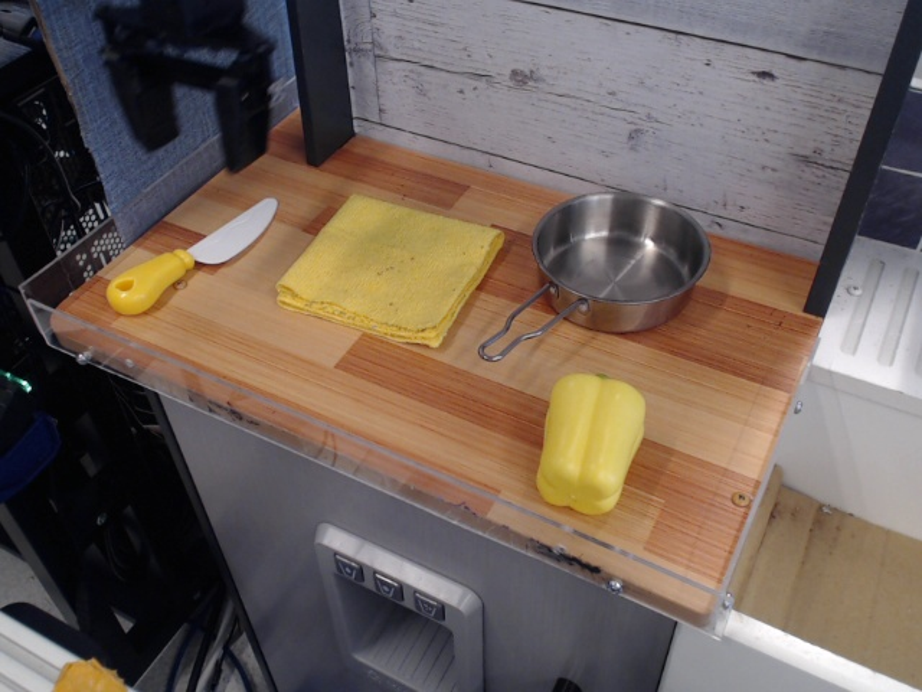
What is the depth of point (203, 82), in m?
0.43
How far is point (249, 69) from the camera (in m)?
0.41
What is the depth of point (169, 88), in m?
0.46
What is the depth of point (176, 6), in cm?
39.7
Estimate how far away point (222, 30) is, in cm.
41.6
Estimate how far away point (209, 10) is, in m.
0.41
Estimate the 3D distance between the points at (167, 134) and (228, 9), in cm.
8.1
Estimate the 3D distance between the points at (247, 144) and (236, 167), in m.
0.01
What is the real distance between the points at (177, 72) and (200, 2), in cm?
3.9
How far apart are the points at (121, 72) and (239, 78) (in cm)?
6.9
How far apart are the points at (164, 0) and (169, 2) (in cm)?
0.2
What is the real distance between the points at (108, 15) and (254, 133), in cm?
8.8
